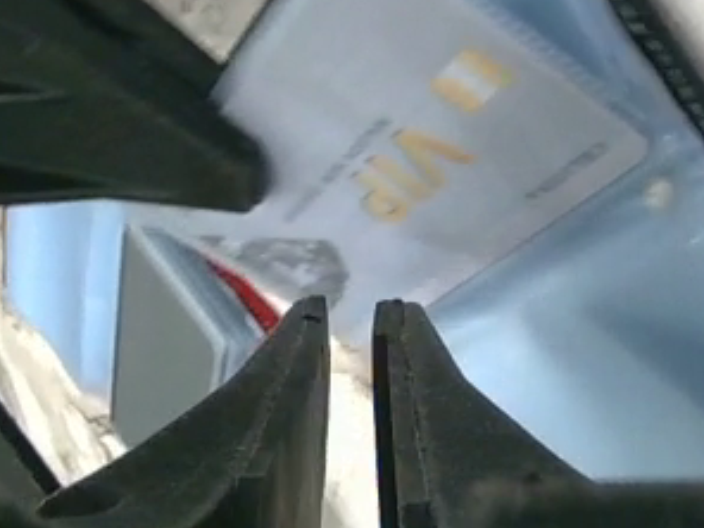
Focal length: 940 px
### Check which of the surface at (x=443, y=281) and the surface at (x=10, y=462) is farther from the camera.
surface at (x=10, y=462)

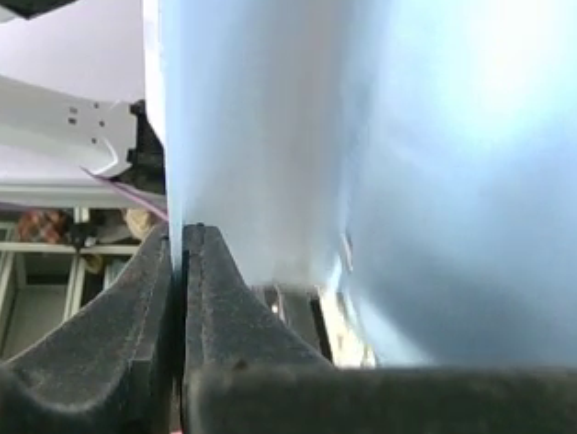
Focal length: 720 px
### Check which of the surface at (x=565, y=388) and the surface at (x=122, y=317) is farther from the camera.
surface at (x=122, y=317)

